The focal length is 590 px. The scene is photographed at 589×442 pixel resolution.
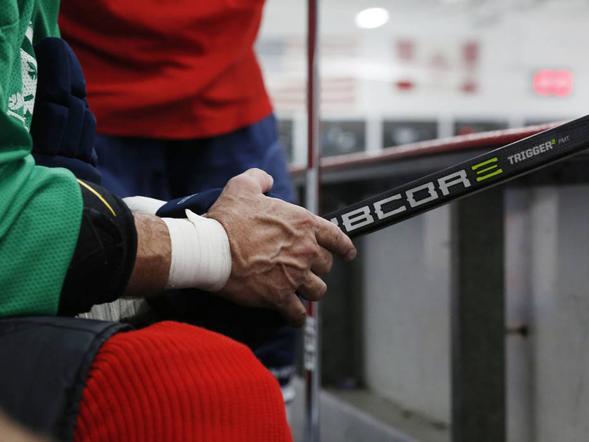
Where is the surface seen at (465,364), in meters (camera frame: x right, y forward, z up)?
(0.30, 1.05, -0.25)

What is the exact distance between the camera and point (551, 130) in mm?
648

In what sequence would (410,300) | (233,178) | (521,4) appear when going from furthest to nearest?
1. (521,4)
2. (410,300)
3. (233,178)

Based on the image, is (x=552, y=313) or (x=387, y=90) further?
(x=387, y=90)

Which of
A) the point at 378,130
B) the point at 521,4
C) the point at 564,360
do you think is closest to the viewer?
the point at 564,360

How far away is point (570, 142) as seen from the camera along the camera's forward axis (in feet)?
2.13

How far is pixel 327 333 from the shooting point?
5.72 ft

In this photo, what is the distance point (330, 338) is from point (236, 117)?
2.90 feet

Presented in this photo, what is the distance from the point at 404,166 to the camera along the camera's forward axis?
1.21 meters

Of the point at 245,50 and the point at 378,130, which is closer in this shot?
the point at 245,50

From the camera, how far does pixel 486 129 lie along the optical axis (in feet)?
21.1

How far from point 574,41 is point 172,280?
8555mm

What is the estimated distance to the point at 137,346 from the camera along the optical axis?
16.0 inches

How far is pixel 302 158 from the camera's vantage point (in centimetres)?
646

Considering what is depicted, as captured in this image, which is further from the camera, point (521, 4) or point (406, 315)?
point (521, 4)

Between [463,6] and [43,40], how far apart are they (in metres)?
8.05

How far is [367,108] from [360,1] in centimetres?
140

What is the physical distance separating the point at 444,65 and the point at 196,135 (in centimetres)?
718

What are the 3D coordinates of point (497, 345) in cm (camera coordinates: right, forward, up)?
(36, 106, -22)

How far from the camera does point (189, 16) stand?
949 mm

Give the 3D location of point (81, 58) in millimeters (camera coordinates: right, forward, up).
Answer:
(-336, 929, 256)

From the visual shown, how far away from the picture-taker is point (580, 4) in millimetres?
7921

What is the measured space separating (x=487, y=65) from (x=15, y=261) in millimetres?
7951
